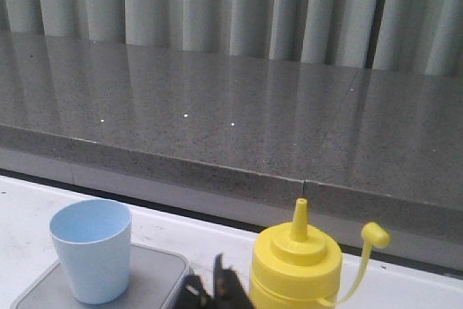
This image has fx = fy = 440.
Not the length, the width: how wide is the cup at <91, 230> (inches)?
Looks like 2.5 in.

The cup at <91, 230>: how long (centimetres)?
That's around 9.9 cm.

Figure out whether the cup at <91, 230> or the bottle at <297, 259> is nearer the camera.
Pretty sure it's the bottle.

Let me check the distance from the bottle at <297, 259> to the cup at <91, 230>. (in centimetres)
Just about 22.4 cm.

